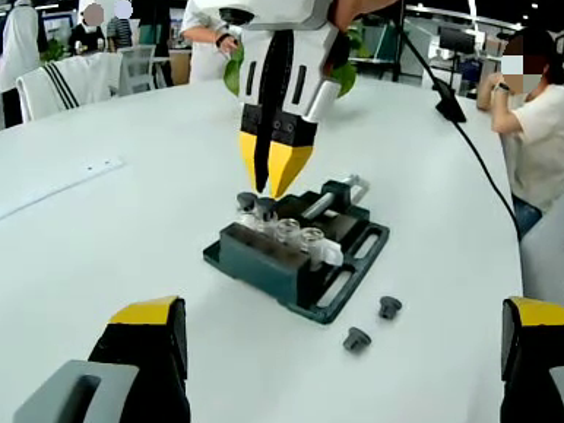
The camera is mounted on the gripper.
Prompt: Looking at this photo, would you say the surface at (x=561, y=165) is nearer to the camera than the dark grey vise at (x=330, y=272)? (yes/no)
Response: No

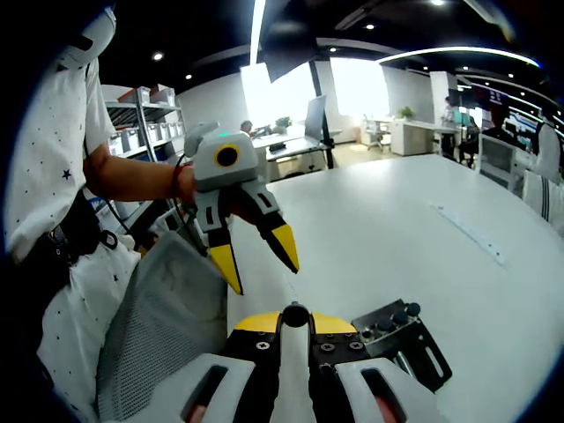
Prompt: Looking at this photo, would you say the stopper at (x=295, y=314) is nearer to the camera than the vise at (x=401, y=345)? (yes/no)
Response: Yes

